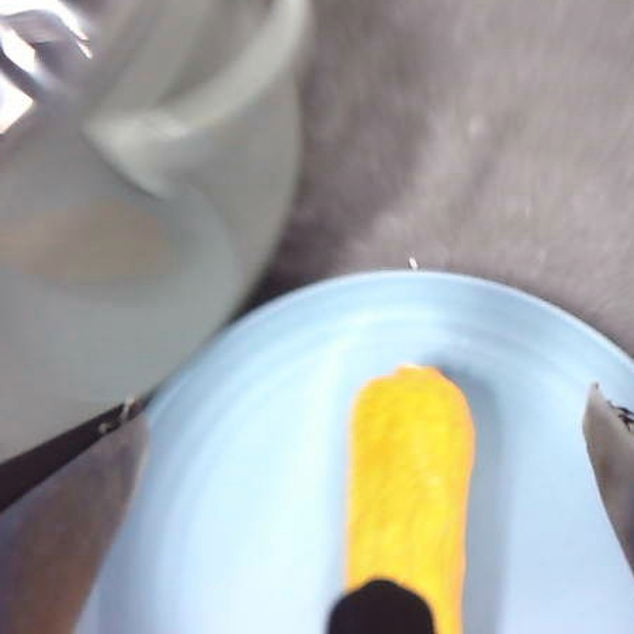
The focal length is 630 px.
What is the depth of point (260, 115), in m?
0.161
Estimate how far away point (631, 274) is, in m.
0.249
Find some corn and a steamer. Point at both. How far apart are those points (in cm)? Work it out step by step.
Corn: at (409, 481), depth ≈ 19.3 cm
Steamer: at (123, 241), depth ≈ 17.6 cm
Difference across the image ≈ 10.8 cm
Depth difference = 19.3 - 17.6 = 1.7 cm
Straight-line distance = √(difference across the image² + depth difference²) = √(10.8² + 1.7²) = 10.9 cm
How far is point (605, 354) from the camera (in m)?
0.216
